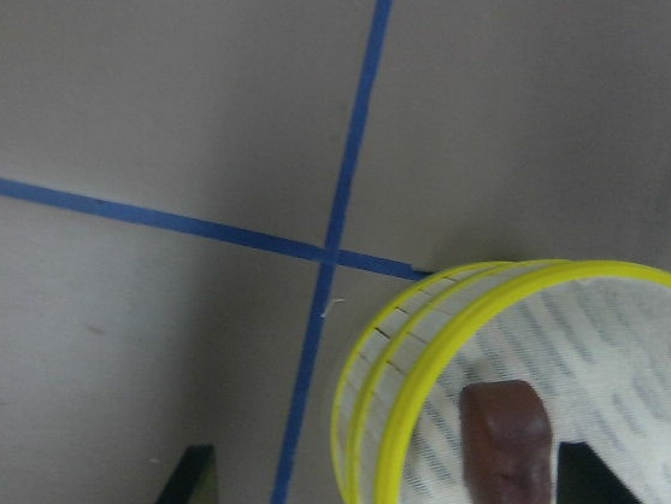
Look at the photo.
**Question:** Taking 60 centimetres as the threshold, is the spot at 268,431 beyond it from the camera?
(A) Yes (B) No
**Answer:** (B)

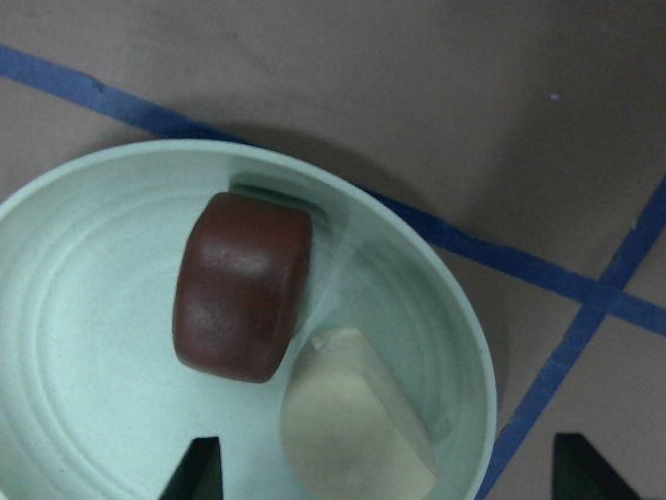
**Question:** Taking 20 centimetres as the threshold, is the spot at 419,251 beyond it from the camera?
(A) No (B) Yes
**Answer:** (A)

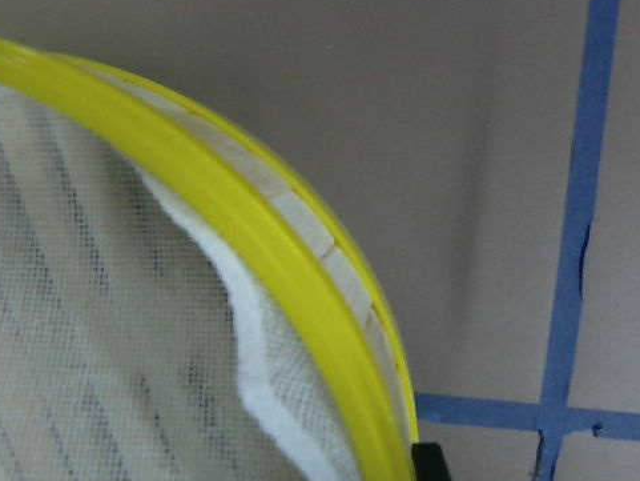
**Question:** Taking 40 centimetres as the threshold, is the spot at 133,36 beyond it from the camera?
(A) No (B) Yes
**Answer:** (A)

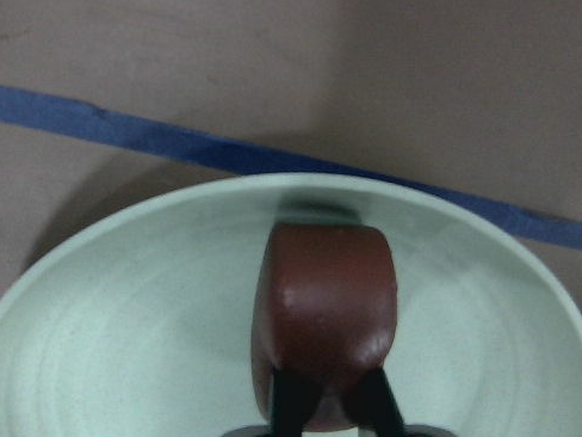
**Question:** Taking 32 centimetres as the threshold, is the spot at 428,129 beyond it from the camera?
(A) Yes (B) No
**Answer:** (B)

